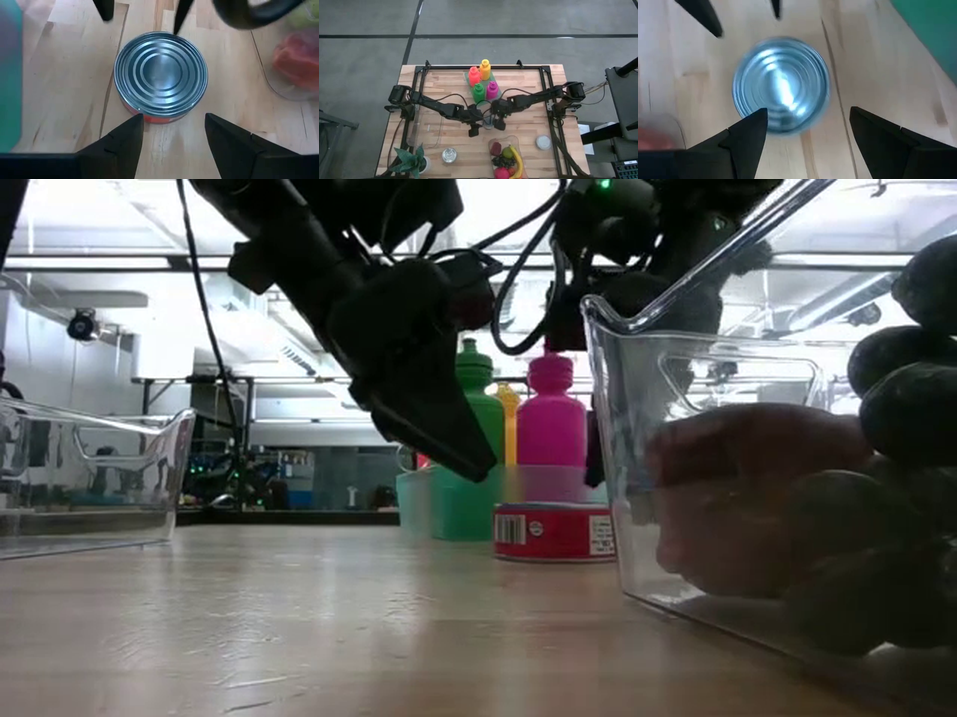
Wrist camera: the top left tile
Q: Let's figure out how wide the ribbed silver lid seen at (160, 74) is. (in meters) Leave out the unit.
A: 0.080
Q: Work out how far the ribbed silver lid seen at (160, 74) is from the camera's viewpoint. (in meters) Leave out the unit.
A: 0.136
